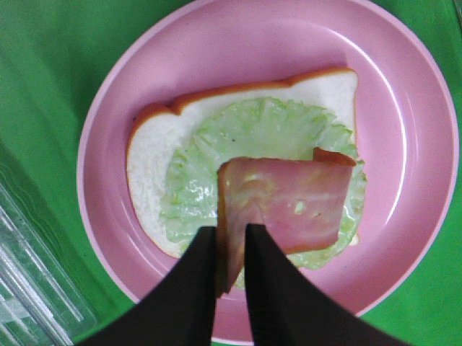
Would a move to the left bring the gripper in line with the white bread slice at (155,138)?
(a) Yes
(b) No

a

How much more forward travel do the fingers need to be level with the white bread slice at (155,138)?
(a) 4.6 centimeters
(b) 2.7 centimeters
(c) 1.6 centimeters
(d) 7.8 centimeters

d

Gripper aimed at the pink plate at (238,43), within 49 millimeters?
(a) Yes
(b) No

b

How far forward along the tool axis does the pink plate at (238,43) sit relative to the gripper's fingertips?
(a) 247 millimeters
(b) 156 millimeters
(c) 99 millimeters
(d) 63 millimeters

c

